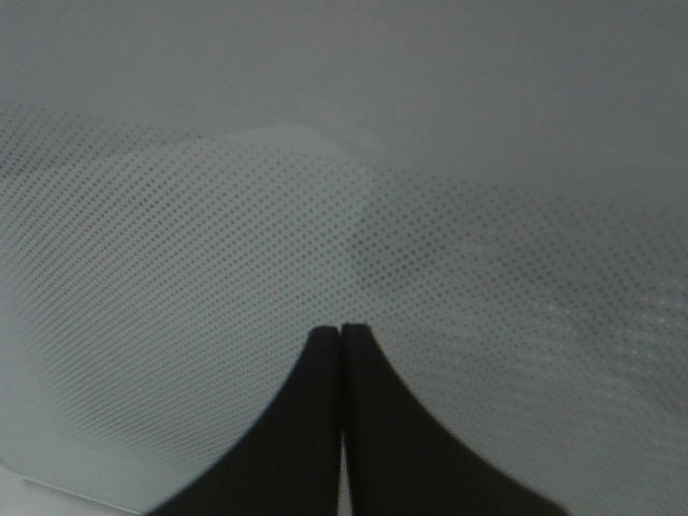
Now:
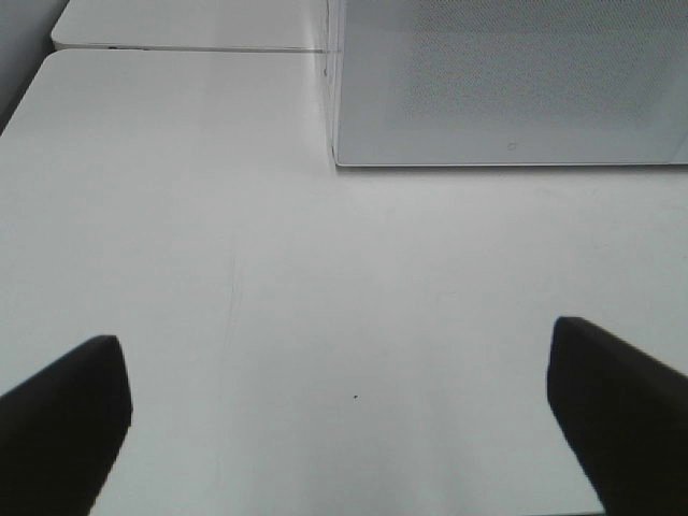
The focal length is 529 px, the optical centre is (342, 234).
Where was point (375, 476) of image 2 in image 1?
out of view
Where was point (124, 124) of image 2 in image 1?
out of view
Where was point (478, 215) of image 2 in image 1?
out of view
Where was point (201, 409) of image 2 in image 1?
out of view
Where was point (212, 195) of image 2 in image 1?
out of view
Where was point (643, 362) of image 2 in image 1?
on the gripper
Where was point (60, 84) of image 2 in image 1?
out of view
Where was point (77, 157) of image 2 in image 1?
out of view
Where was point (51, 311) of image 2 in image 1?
out of view
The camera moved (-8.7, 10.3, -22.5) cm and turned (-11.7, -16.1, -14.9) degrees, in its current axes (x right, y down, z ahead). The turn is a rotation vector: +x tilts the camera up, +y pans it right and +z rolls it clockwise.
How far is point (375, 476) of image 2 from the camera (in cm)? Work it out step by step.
Same point in image 1: out of view, so can't triangulate
Depth by eye ≈ 32.8 cm
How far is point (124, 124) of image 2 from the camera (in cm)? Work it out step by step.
Same point in image 1: out of view, so can't triangulate
Depth by eye ≈ 55.7 cm
